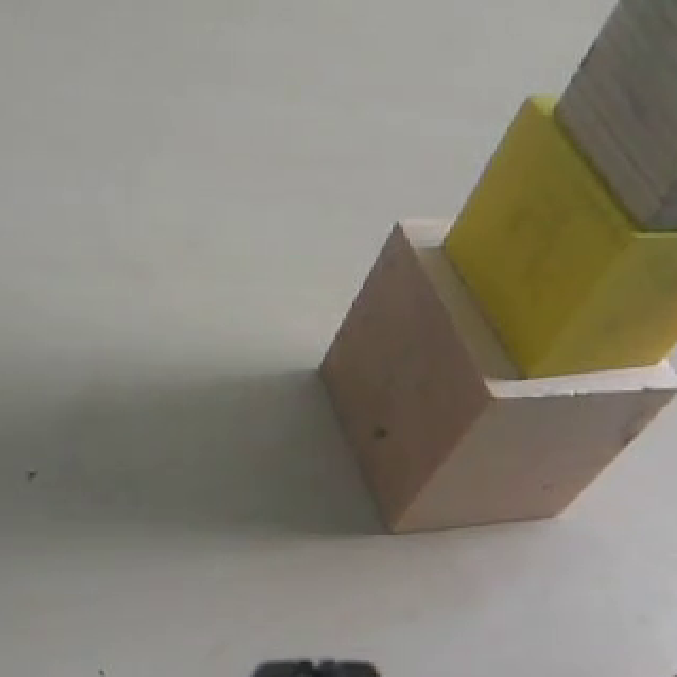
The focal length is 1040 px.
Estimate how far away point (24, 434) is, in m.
0.342
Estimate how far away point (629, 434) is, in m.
0.368
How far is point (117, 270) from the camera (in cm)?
40.2
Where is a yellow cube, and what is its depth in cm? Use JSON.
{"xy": [584, 291], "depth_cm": 29.9}
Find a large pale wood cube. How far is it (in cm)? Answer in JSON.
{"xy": [461, 444], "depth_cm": 33.3}
